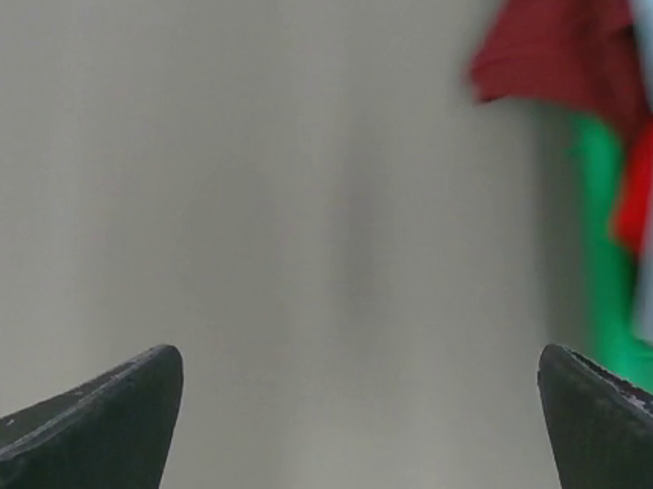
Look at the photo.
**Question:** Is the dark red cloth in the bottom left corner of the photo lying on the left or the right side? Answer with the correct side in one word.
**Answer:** Right

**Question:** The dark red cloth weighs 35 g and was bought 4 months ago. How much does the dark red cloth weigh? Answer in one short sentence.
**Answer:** The dark red cloth weighs 35 g.

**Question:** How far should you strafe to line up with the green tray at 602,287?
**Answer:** right by 10.8 cm

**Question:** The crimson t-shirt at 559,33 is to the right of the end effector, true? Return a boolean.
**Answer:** true

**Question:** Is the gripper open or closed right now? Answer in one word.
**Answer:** Open

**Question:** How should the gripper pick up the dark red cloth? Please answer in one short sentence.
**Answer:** Pinch a loose fold of the cloth and lift it slowly so it doesn't snag.

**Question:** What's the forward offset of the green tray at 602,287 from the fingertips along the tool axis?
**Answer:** approx. 9.1 cm

